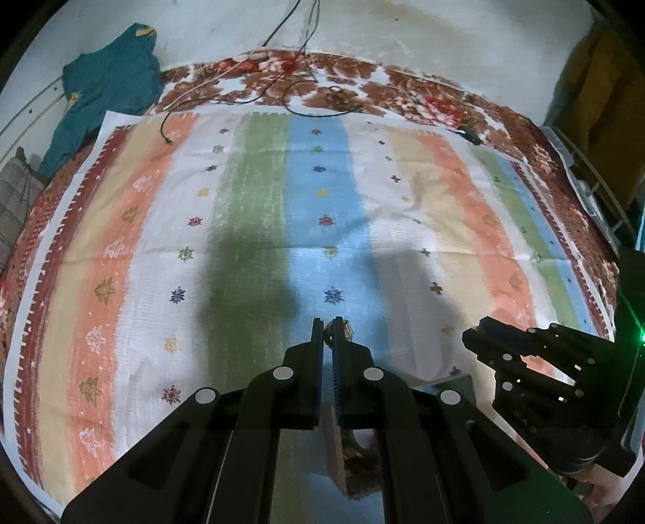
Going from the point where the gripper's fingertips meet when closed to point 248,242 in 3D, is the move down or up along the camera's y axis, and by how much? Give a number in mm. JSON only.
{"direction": "up", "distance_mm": 65}

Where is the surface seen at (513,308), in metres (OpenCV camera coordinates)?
(0.314, 0.072, 0.326)

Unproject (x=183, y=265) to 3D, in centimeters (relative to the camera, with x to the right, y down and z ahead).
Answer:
(-18.1, -0.1, 27.5)

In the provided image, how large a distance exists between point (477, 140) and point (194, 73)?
0.935 metres

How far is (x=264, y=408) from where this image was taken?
0.060 meters

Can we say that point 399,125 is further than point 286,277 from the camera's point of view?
Yes

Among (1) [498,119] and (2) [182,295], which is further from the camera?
(1) [498,119]

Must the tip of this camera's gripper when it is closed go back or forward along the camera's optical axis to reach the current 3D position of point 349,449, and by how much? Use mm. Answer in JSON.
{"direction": "forward", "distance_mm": 72}

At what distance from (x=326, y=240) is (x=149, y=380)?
0.932 ft

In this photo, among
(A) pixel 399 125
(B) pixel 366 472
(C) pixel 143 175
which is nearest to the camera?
(B) pixel 366 472

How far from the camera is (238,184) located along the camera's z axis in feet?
1.183

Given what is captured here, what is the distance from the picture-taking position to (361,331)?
0.277 m

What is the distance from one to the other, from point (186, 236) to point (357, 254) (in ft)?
0.774

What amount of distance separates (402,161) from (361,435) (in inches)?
18.96

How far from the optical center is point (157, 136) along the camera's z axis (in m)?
0.403

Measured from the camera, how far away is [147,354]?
0.697 ft

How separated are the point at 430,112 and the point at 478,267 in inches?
22.23

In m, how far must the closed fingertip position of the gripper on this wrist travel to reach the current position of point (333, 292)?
0.165

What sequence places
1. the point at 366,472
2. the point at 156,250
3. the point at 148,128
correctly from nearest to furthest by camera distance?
1. the point at 366,472
2. the point at 156,250
3. the point at 148,128

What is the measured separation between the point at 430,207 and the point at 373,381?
15.31 inches

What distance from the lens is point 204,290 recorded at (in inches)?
10.44

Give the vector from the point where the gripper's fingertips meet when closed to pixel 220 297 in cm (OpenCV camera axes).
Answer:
(-12.2, 0.1, 13.5)

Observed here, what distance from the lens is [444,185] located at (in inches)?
17.45

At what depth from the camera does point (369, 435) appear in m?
0.213

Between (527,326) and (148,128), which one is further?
(148,128)

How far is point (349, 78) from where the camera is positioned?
2.033 feet

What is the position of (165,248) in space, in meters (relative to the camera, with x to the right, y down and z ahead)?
(-0.217, -0.024, 0.283)
